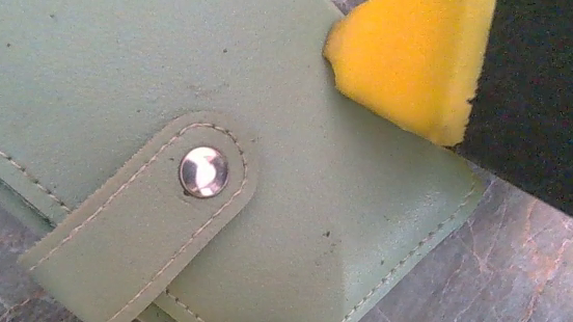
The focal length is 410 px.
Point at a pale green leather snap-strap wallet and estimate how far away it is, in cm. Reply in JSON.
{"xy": [186, 81], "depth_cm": 8.1}
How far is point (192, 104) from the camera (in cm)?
8.2
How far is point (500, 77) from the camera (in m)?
0.061
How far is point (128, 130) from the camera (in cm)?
7.9
